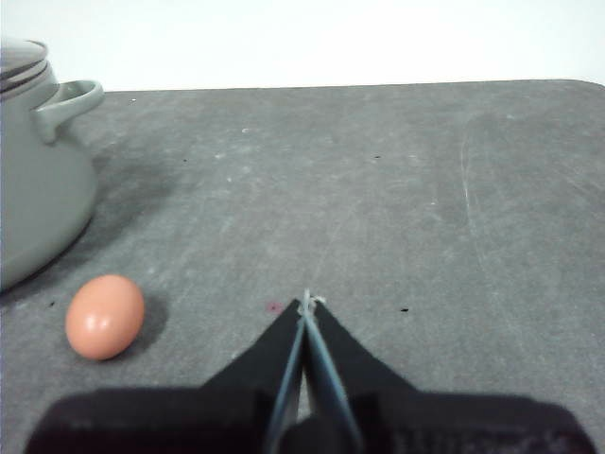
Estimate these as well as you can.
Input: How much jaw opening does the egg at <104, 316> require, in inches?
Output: 1.7 in
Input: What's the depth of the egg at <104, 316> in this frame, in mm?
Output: 247 mm
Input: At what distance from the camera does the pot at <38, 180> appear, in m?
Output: 0.298 m
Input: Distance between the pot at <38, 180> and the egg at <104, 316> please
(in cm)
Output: 12.1 cm
